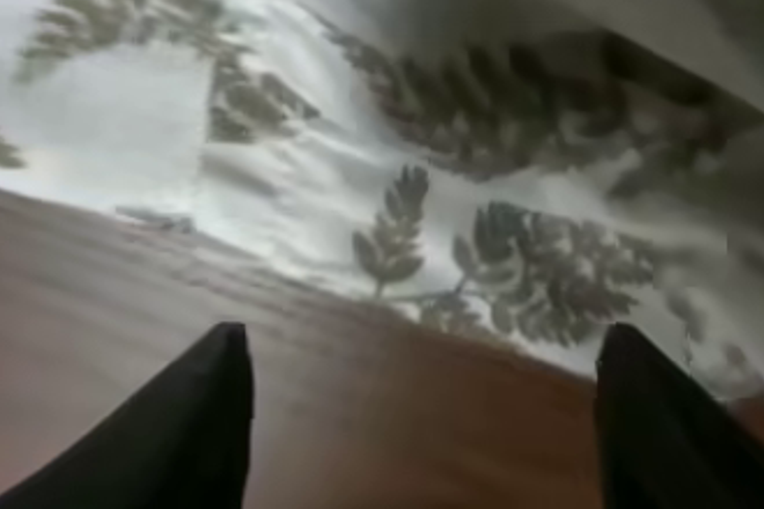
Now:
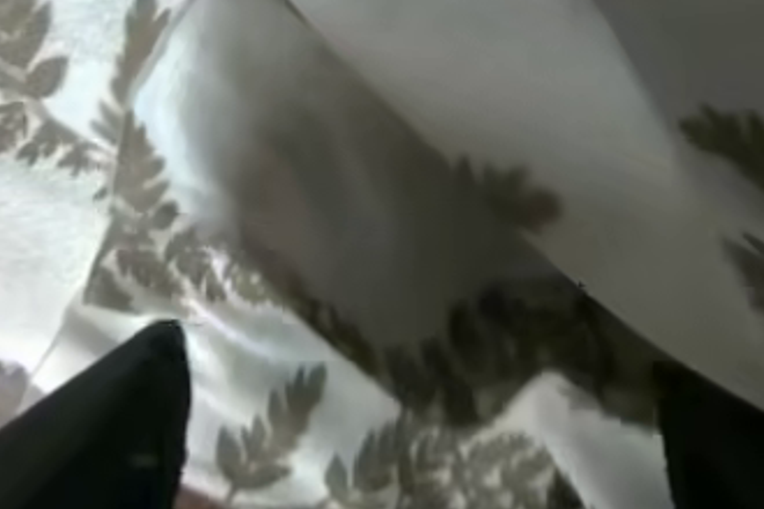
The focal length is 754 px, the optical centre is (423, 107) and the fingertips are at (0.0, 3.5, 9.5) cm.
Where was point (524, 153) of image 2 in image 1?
out of view
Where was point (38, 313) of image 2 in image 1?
[179, 166]
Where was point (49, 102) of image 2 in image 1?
out of view
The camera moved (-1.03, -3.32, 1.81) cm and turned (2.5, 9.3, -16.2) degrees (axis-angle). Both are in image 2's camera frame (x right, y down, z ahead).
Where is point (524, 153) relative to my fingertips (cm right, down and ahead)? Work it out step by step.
Match in image 1: out of view, so can't triangulate
Depth ≈ 10.0 cm
Right of the camera = (x - centre x) * depth / focal length = (524 - 423) * 10.0 / 754 = 1.3 cm
Down from the camera = (y - centre y) * depth / focal length = (153 - 107) * 10.0 / 754 = 0.6 cm
From the fingertips = (right, down, depth) - fingertips = (1.3, 0.6, 10.0) - (0.0, 3.5, 9.5) = (1.3, -2.9, 0.5) cm
Would closing now pinch that exact spot? no
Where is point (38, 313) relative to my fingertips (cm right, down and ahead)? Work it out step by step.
Match in image 1: (179, 166)
Lens distortion: small
Without the rotation = (179, 166) rotated by (-2.5, -9.3, 16.2) degrees = (23, 110)
Disparity in y = 110 - 313 = -203 px
Pixels from centre = 110 - 107 = 3 px
Depth = (focal length * move down - pixels from centre * move ahead) / disparity = (754 * (-3.32) - 3 * 1.81) / (-203) = (-2503.28 - 5.43) / (-203) = -2508.71 / (-203) = 12.4 cm
Right of the camera = (x - centre x) * depth / focal length = (38 - 423) * 12.4 / 754 = -6.3 cm
Down from the camera = (y - centre y) * depth / focal length = (313 - 107) * 12.4 / 754 = 3.4 cm
From the fingertips = (right, down, depth) - fingertips = (-6.3, 3.4, 12.4) - (0.0, 3.5, 9.5) = (-6.3, -0.1, 2.9) cm
Would closing now pinch that exact spot? no
